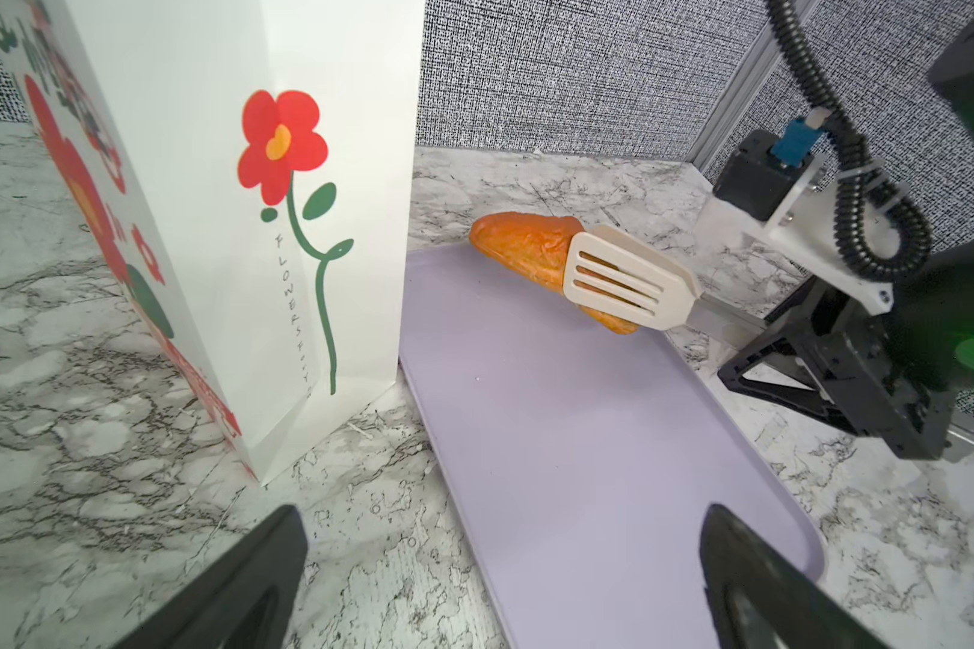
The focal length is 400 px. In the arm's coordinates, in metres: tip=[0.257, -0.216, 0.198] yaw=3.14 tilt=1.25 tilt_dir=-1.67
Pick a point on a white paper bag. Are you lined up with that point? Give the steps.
White paper bag: at (210, 56)
Going straight down, the gripper lands at: (401, 639)
Error right in the image ≈ -0.090 m
Error up in the image ≈ 0.088 m
Image right, in the arm's axes = (cos(yaw), sin(yaw)) = (cos(3.14), sin(3.14)) = (-1.000, 0.002)
Image up, in the arm's axes = (-sin(yaw), cos(yaw)) = (-0.002, -1.000)
Move = error right * image right + error up * image up = -0.090 * (-1.000, 0.002) + 0.088 * (-0.002, -1.000) = (0.090, -0.088) m
New position = tip + move = (0.257, -0.216) + (0.090, -0.088) = (0.347, -0.304) m
Distance to move = sqrt(0.090^2 + (-0.088)^2) = 0.126 m
Lined up (within 0.02 m)? 0.126 >= 0.02, so no
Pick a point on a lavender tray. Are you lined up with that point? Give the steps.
Lavender tray: at (586, 444)
Going straight down, the gripper lands at: (401, 639)
Error right in the image ≈ 0.133 m
Error up in the image ≈ 0.120 m
Image right, in the arm's axes = (cos(yaw), sin(yaw)) = (cos(3.14), sin(3.14)) = (-1.000, 0.002)
Image up, in the arm's axes = (-sin(yaw), cos(yaw)) = (-0.002, -1.000)
Move = error right * image right + error up * image up = 0.133 * (-1.000, 0.002) + 0.120 * (-0.002, -1.000) = (-0.133, -0.120) m
New position = tip + move = (0.257, -0.216) + (-0.133, -0.120) = (0.124, -0.336) m
Distance to move = sqrt((-0.133)^2 + (-0.120)^2) = 0.179 m
Lined up (within 0.02 m)? 0.179 >= 0.02, so no
